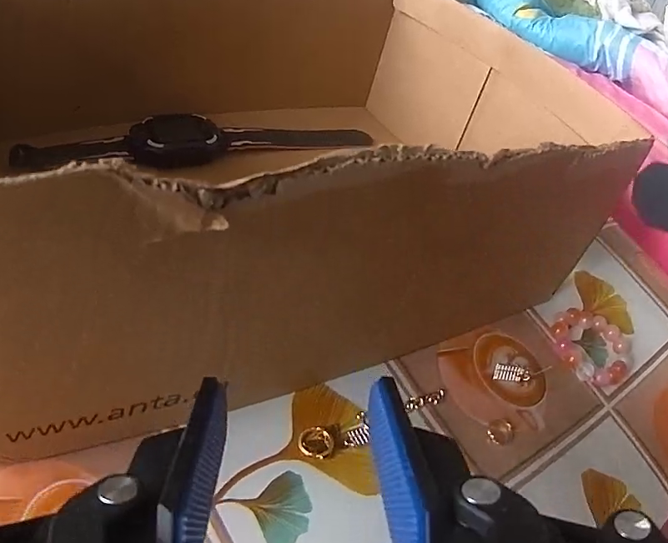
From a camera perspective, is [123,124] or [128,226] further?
[123,124]

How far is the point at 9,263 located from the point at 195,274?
44 mm

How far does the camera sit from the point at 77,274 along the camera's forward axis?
0.099 meters

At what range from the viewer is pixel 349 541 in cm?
15.9

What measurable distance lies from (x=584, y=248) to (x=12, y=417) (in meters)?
0.265

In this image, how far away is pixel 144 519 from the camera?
0.236 feet

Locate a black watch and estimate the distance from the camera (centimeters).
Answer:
(174,140), 27.2 centimeters

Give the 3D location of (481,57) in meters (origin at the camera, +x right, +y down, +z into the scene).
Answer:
(0.093, -0.131, 0.288)

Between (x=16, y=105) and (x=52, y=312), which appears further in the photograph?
(x=16, y=105)

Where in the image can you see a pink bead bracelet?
(590, 349)

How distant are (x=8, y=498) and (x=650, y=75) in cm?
79.9

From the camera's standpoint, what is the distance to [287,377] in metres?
0.184

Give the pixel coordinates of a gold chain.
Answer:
(333,437)

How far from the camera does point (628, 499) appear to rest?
0.195 meters

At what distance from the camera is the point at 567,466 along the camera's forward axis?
0.202 m

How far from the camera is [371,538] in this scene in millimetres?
161

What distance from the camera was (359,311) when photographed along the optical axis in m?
0.172

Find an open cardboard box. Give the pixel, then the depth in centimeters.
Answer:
(89, 311), 11.0 centimeters

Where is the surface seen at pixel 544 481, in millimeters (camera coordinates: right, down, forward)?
(92, 89, 194)

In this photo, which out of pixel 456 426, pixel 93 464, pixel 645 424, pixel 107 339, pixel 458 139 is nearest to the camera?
pixel 107 339

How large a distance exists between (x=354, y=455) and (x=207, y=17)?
25.7cm

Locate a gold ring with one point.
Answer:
(499,433)
